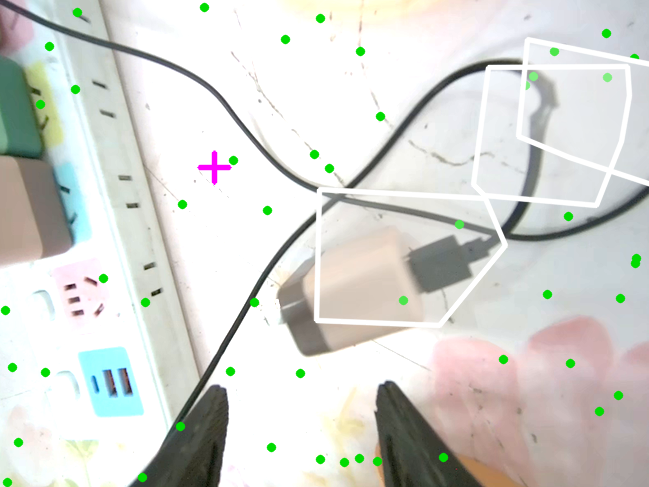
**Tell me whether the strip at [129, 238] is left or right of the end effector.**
left

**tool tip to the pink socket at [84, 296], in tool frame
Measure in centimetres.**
left: 10.5, then up: 0.5, then forward: 4.6

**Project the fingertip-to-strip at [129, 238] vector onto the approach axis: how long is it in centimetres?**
5.4

